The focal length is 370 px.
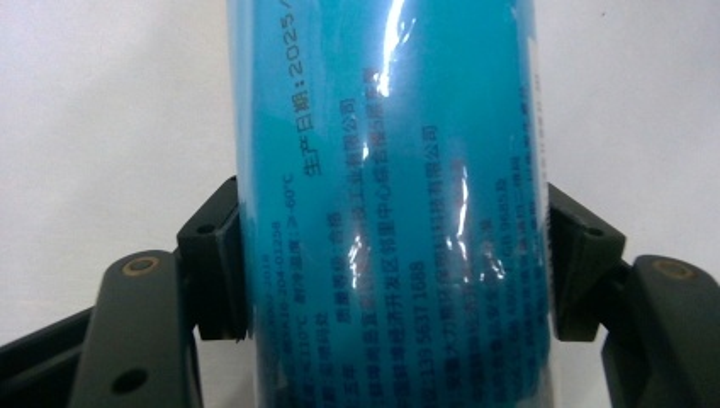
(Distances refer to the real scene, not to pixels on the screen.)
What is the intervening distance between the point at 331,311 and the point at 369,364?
11 mm

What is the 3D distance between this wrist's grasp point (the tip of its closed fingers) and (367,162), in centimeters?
4.6

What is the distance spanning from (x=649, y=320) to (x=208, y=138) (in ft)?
0.350

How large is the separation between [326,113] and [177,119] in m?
0.061

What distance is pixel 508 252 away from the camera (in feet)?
0.216

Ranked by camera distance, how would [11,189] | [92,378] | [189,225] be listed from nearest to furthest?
[92,378] < [189,225] < [11,189]

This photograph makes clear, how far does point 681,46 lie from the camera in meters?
0.110

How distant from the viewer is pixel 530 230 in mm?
69

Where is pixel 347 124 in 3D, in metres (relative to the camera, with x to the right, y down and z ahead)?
(-0.002, -0.013, 0.062)

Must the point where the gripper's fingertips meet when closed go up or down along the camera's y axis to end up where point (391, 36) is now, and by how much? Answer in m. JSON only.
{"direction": "up", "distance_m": 0.023}

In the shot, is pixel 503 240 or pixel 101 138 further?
pixel 101 138

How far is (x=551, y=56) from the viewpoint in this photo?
107mm

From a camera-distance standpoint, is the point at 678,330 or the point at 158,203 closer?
the point at 678,330

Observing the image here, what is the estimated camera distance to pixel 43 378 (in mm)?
62

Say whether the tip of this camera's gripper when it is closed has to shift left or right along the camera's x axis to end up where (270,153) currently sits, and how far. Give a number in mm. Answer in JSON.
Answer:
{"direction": "left", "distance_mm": 21}

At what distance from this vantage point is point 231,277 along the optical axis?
0.078 metres

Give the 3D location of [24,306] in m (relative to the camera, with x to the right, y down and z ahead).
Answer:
(-0.093, 0.028, 0.101)

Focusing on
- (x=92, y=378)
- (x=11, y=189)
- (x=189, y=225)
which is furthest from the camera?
(x=11, y=189)

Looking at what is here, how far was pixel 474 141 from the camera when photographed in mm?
63

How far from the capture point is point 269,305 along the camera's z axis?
70 millimetres

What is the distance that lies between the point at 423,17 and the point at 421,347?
5.5 cm

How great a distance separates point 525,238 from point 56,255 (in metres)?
0.120

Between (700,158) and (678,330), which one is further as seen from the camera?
(700,158)

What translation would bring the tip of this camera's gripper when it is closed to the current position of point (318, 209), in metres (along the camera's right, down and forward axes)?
(-0.012, 0.006, -0.043)

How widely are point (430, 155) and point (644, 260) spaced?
4.8 centimetres

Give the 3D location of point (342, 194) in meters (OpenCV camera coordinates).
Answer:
(-0.003, -0.002, 0.063)

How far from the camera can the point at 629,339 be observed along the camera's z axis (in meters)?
0.070
